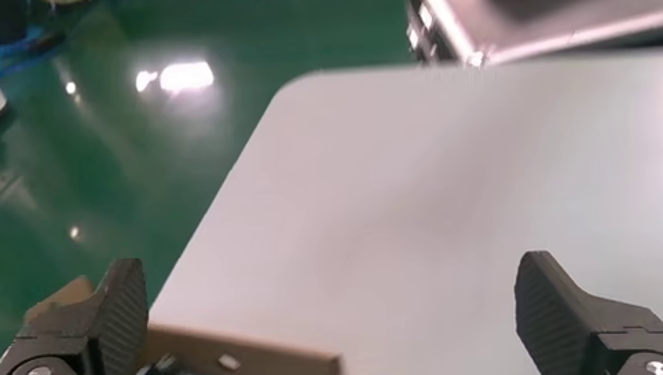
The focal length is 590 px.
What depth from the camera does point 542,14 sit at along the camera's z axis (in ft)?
4.731

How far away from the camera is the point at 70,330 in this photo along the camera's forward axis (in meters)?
0.116

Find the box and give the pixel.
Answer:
(314, 372)

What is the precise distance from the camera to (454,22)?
4.598 feet

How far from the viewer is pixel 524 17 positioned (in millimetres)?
1435
